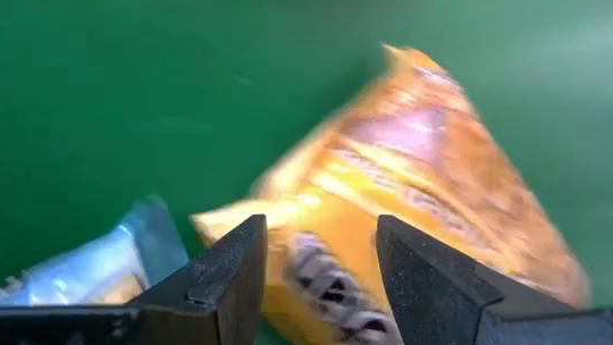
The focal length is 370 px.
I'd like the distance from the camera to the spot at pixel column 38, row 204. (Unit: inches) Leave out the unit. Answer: 3.6
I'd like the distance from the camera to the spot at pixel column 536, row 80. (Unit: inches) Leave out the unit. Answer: 9.3
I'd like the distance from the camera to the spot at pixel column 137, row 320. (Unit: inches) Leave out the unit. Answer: 1.4
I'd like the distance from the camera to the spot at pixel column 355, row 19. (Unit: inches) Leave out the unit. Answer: 6.4
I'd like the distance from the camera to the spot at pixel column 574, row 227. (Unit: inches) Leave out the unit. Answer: 9.3
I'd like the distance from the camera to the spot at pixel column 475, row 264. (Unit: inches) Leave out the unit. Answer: 2.9
